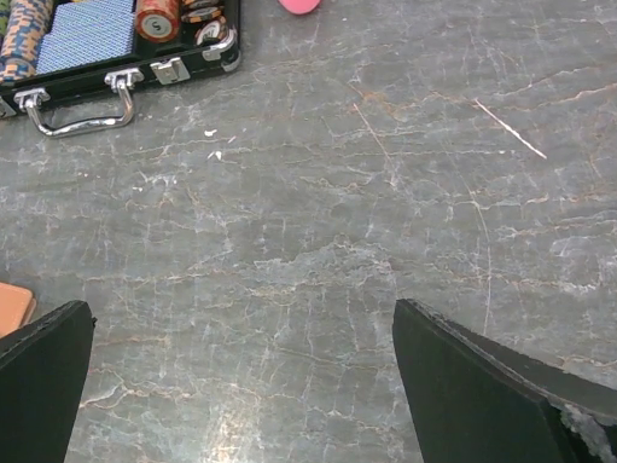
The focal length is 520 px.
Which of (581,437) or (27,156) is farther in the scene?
(27,156)

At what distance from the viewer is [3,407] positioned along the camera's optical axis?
87mm

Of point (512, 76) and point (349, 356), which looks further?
point (512, 76)

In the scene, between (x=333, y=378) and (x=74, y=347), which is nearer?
(x=74, y=347)

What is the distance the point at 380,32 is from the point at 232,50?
4.94 inches

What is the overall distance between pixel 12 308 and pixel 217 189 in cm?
18.5

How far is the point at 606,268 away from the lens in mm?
340

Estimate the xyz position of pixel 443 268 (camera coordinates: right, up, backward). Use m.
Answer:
(0.088, -0.025, -0.357)

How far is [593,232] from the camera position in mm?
351

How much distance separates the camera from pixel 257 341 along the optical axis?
0.36 metres

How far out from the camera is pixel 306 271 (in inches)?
14.65

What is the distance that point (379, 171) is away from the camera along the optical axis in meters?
0.40

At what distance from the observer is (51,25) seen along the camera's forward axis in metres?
0.51

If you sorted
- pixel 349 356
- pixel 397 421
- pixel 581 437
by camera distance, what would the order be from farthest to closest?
pixel 349 356, pixel 397 421, pixel 581 437

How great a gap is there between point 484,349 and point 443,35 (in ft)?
1.27

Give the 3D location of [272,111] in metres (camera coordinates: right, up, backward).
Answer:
(-0.031, 0.099, -0.438)

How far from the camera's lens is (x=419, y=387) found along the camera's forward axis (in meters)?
0.13

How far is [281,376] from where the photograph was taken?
1.125 ft

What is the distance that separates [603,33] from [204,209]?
0.32 meters

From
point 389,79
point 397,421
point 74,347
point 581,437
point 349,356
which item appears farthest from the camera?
point 389,79

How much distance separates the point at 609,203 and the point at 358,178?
0.530ft

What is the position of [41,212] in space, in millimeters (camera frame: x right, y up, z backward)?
(-236, 17, -437)

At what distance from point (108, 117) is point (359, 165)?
0.23m
